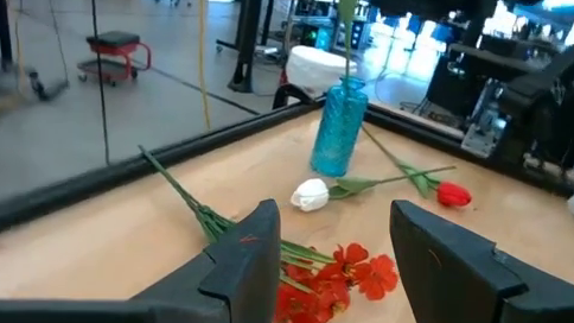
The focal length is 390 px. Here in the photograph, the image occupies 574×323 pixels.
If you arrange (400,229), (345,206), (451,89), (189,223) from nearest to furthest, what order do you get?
(400,229), (189,223), (345,206), (451,89)

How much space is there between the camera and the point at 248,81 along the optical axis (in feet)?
12.58

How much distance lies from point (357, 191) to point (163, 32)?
5.14m

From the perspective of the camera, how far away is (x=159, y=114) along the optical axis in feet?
9.44

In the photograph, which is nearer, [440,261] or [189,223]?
[440,261]

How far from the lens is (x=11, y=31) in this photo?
9.386 feet

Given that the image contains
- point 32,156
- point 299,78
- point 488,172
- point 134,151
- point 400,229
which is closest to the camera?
point 400,229

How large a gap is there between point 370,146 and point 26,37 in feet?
13.68

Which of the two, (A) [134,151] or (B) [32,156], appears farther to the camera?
(A) [134,151]

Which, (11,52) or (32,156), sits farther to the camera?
(11,52)

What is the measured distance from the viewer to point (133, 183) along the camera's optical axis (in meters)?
0.42

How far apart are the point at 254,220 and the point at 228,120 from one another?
3031 mm

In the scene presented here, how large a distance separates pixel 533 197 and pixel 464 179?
117mm

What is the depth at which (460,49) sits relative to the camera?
1227 mm

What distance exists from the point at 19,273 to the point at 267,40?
17.056ft

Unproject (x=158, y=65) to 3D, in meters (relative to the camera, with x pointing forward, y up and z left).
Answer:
(3.901, 0.964, 1.296)

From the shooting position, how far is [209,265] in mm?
69

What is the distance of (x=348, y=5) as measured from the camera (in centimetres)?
46.5

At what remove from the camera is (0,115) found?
7.737 ft

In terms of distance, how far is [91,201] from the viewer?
38.4 cm

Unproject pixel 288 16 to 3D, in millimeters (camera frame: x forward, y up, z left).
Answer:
(5165, 1962, -27)

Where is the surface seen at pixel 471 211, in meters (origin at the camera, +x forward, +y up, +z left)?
(0.533, -0.071, -0.260)

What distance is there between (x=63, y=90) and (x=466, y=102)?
279.8cm
